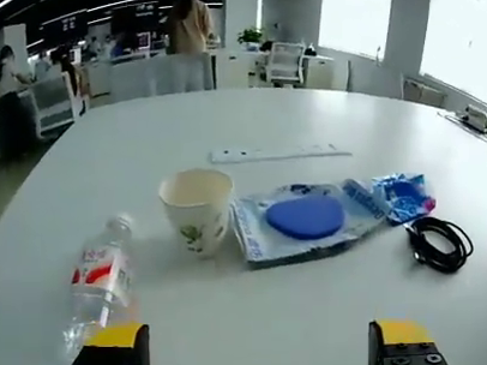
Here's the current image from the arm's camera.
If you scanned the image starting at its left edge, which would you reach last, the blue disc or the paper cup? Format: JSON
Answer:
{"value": "the blue disc"}
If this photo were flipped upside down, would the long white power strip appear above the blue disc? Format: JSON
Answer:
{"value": "no"}
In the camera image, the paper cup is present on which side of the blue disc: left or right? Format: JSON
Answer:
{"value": "left"}
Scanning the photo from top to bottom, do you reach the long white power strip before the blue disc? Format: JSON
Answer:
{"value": "yes"}
